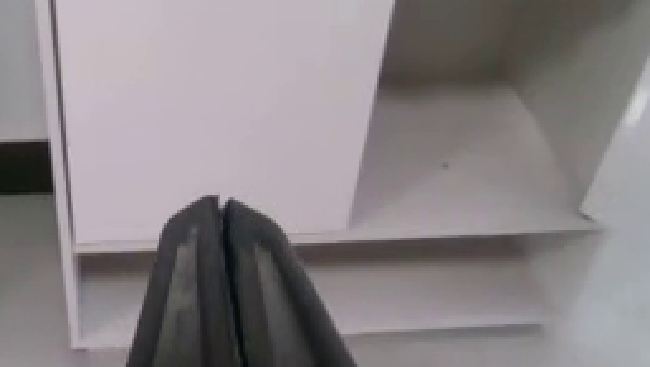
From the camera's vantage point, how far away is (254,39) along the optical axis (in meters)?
0.725

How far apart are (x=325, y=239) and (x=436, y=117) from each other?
27.7 cm

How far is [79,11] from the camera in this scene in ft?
2.165

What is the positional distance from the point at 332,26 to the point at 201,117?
139mm

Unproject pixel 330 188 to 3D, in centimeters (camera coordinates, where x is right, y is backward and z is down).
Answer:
(0.0, -85.5, 0.6)

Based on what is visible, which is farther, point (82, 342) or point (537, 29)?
point (537, 29)

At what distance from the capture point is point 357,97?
0.792 metres

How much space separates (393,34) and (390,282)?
12.63 inches

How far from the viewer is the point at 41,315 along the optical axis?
3.102 feet

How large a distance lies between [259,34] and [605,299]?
623mm

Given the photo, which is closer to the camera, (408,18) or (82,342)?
(82,342)

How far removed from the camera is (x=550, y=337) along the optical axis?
3.456 feet

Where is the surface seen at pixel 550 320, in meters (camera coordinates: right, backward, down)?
(0.263, -1.066, 0.168)

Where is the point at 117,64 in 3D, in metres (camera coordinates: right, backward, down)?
(-0.179, -0.701, -0.102)

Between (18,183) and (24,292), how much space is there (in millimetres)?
222

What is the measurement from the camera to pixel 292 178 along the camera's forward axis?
2.731ft

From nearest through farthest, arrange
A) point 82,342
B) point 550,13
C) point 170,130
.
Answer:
point 170,130, point 82,342, point 550,13

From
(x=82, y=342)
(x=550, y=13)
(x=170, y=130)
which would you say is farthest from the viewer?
(x=550, y=13)

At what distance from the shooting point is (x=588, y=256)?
3.347 feet

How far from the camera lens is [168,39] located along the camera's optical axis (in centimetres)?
70.1

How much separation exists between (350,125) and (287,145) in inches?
2.43

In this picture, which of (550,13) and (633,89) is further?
(550,13)

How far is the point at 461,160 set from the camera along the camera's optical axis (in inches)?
40.75
